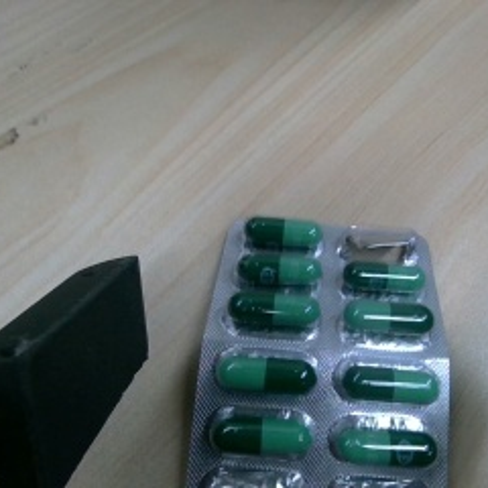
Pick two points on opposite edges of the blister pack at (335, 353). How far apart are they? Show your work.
Actual size ≈ 5.9 cm
Edges: (202, 351), (448, 356)
Size in pixels = √((448 - 202)² + (356 - 351)²) = 246 px
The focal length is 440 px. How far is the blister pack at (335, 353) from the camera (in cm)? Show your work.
Depth = focal length · actual size / size in pixels = 440 · 5.9 / 246 = 10.6 cm
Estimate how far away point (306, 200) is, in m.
0.136
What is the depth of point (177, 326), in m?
0.115
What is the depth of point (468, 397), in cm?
11.4
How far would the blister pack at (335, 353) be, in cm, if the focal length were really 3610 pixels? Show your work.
Depth = focal length · actual size / size in pixels = 3610 · 5.9 / 246 = 86.6 cm
